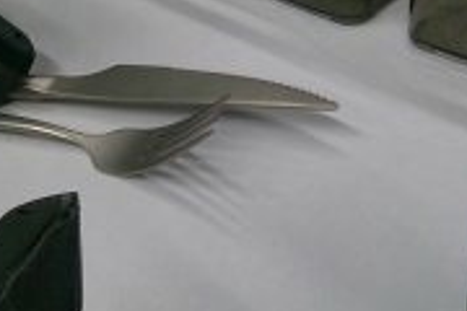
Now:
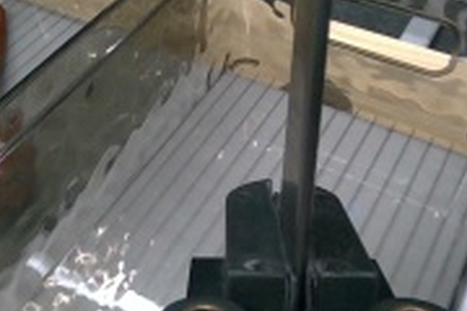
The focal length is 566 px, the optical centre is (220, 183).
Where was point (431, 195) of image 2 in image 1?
out of view
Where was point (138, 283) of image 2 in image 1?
out of view
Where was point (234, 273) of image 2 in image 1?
on the gripper
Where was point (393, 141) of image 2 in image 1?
out of view
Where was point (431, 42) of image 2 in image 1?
out of view
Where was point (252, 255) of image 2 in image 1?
on the gripper
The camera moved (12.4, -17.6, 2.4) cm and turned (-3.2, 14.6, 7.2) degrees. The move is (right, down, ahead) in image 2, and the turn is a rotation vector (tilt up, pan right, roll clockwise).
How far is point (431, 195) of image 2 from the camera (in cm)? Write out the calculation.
Match in image 1: out of view, so can't triangulate
Depth by eye ≈ 26.6 cm
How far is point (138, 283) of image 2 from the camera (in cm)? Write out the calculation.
Match in image 1: out of view, so can't triangulate
Depth by eye ≈ 24.4 cm
